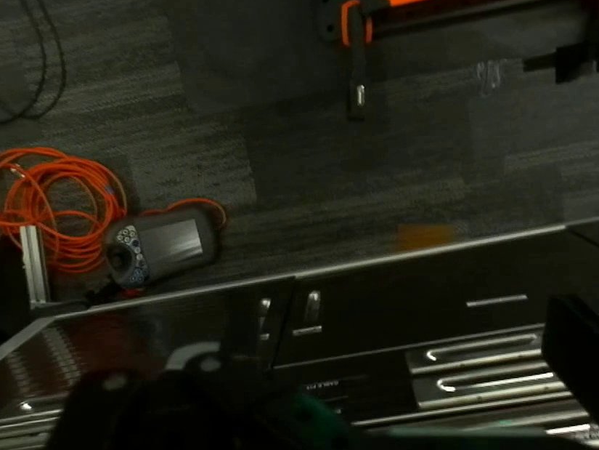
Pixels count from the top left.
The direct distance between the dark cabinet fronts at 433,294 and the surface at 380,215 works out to 0.5 meters.
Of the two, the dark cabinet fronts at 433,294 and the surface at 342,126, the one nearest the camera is the dark cabinet fronts at 433,294.
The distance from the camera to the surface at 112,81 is 1.3 meters.
